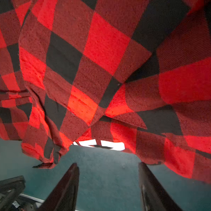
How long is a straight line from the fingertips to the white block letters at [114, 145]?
3.0 in

